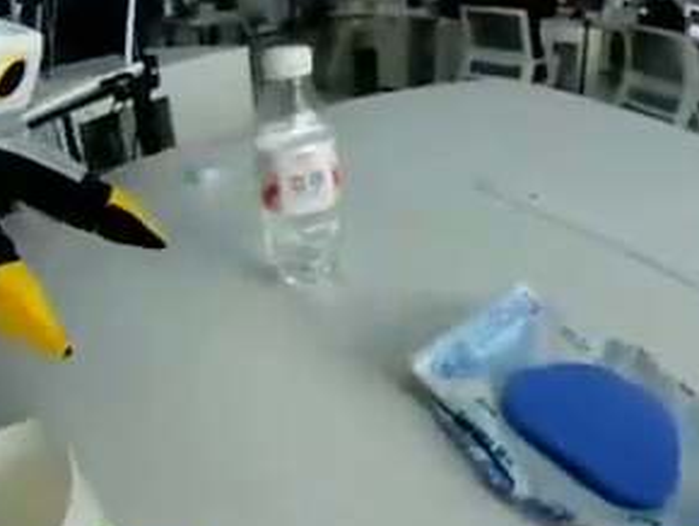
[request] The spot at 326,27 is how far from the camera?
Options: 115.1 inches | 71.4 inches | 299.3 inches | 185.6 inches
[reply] 185.6 inches
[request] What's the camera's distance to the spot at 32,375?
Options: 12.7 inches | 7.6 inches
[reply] 12.7 inches
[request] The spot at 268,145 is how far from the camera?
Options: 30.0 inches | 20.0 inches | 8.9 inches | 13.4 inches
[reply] 13.4 inches
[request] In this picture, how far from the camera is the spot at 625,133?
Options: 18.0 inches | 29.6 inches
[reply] 29.6 inches
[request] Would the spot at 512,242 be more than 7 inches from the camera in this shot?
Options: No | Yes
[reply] Yes
